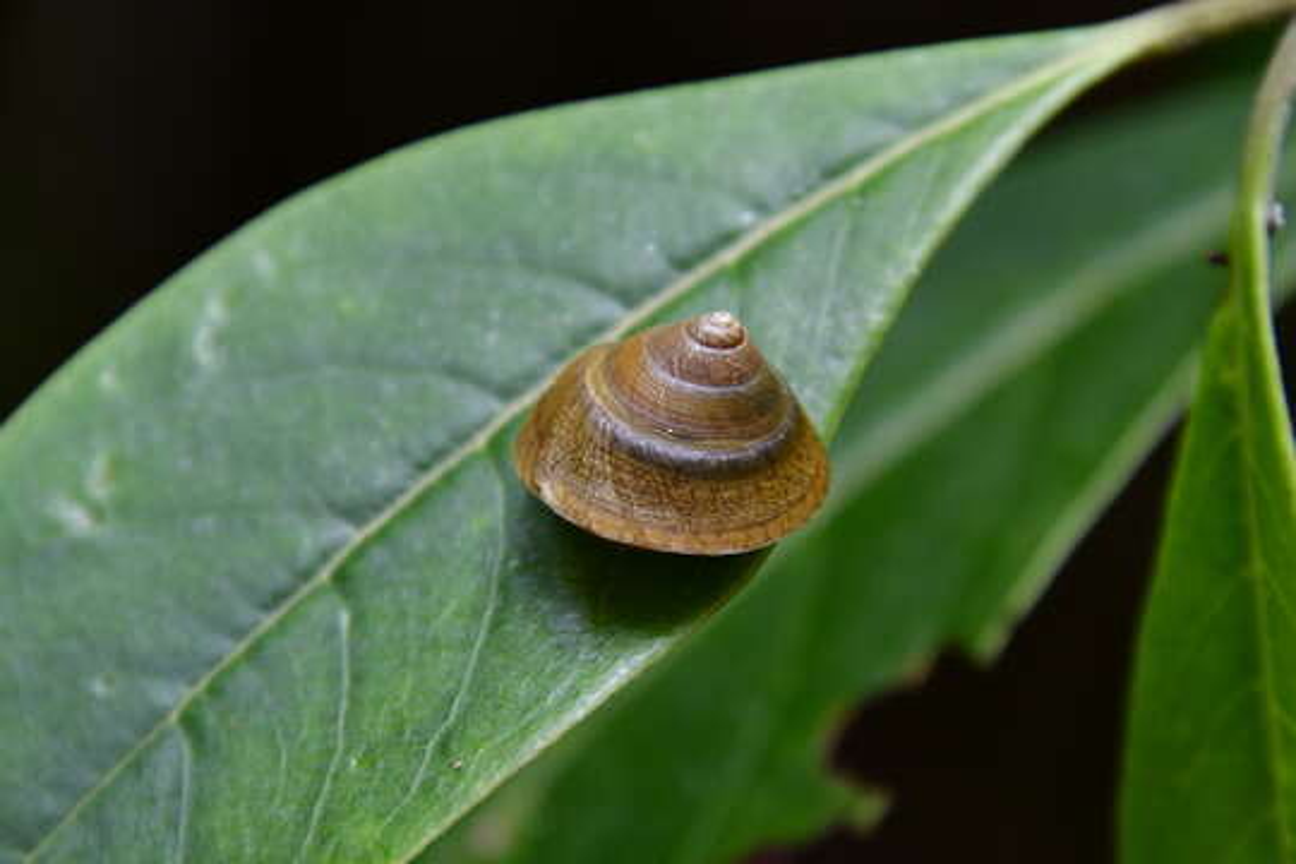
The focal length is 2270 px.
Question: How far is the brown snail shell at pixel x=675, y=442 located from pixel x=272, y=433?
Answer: 2.6 centimeters

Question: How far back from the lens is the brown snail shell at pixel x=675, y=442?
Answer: 14.3 centimeters

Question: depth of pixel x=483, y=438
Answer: 14.3 centimeters

